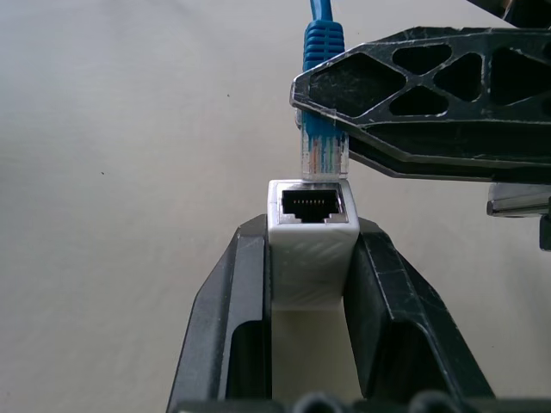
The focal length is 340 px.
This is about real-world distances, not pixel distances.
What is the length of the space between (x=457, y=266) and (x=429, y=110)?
7.9cm

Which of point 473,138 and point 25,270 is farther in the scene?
point 25,270

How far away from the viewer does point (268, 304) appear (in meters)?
0.063

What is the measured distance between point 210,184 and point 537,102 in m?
0.102

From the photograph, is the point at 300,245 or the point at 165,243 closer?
the point at 300,245

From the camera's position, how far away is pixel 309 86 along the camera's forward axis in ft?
0.242

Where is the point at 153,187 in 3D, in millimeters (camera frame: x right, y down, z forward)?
(-45, -8, 125)

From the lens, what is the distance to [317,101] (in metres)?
0.072

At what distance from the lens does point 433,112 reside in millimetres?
65

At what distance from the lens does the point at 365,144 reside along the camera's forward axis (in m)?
0.074

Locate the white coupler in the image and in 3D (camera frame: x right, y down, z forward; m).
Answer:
(312,262), at (0.009, 0.013, 0.080)

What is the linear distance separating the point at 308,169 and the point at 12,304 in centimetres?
8.7

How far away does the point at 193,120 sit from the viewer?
0.506ft

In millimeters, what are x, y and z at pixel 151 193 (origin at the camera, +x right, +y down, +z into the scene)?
(-45, -5, 123)

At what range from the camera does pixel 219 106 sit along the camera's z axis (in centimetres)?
16.5

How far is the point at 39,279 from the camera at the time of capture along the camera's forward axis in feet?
0.314

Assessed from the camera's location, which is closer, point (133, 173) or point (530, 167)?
point (530, 167)
